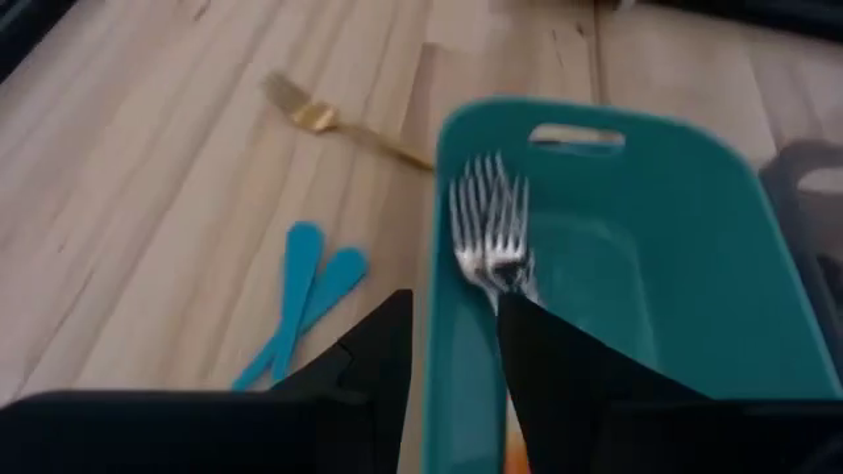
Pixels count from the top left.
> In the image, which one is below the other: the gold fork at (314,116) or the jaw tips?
the jaw tips
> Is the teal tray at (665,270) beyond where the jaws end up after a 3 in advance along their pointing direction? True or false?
true
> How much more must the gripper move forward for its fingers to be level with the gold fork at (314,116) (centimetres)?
approx. 19.4 cm
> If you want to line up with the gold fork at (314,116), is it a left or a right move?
left
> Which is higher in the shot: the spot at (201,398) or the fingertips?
the fingertips
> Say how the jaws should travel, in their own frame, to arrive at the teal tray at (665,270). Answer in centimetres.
right: 12.3 cm, down: 4.0 cm, forward: 11.9 cm
